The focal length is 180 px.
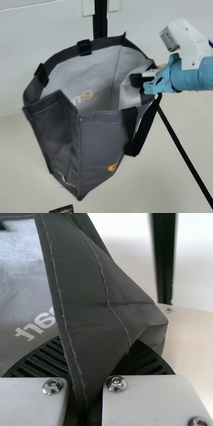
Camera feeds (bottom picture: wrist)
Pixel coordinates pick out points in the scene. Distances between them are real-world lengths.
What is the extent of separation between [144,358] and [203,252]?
0.296 metres

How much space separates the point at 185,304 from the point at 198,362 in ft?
0.494

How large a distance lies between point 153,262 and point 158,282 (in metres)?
0.069

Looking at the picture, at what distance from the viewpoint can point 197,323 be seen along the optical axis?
44.0 cm

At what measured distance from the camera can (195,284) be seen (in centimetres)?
37.8

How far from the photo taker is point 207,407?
1.164 feet

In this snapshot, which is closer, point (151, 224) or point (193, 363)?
point (151, 224)

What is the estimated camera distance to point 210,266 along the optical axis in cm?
32.1

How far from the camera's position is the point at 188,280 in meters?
0.377

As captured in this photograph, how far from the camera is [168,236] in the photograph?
29.8cm

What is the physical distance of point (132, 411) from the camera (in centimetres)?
5.8

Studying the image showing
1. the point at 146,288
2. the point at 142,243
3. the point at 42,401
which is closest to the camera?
the point at 42,401

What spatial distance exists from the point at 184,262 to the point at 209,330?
0.623 feet

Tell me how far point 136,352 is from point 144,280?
37.2cm

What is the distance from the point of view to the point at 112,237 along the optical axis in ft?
1.151

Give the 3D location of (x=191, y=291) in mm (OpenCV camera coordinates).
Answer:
(199, -66, 404)

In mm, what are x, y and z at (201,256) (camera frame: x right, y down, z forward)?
(171, -114, 310)

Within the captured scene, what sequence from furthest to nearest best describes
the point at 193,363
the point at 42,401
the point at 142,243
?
the point at 193,363
the point at 142,243
the point at 42,401

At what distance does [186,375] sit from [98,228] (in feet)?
1.208

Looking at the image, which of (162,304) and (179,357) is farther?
(162,304)

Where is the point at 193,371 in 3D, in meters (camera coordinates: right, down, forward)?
(0.197, 0.119, 0.392)

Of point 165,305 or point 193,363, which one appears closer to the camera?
point 193,363

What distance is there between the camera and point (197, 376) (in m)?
0.385
